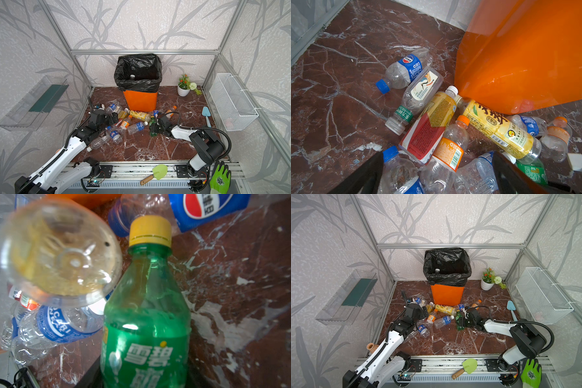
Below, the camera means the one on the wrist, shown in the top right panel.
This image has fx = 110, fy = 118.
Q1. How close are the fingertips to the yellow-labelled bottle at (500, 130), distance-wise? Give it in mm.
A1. ~228 millimetres.

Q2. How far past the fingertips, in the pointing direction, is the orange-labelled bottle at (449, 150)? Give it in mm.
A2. ~88 millimetres.

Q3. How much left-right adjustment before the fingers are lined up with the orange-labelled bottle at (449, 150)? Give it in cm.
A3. Right 2.5 centimetres.

